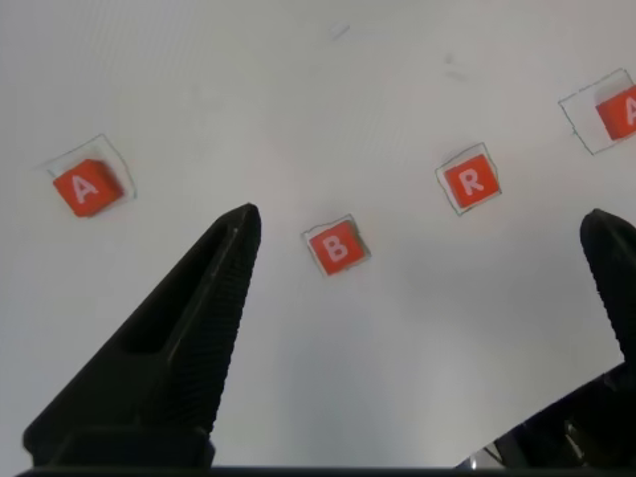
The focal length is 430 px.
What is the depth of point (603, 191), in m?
0.32
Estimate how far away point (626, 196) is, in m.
0.33
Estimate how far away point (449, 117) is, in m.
0.31
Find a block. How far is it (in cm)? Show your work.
Pixel: (88, 186)
Endpoints: (74, 165), (102, 207)
Apparent span = √((102 - 74)² + (207 - 165)²) = 50 px
Physical span ≈ 3.3 cm
Depth = focal length · physical span / apparent span = 430 · 3.3 / 50 = 28.4 cm
